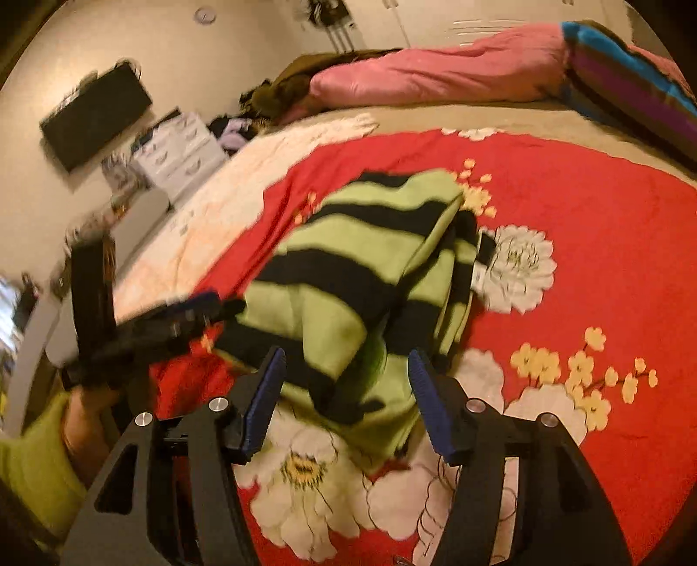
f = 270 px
The point at (436, 206) has a depth from the camera of 20.9 cm.
By my estimate, the point at (550, 193) is 25.3 cm from the camera.
The point at (275, 352) appears at a camera distance of 11.1 cm.
The distance of the point at (427, 164) from the point at (436, 206) is about 21.4 cm.
The point at (245, 328) has a depth from the camera of 23.6 cm.
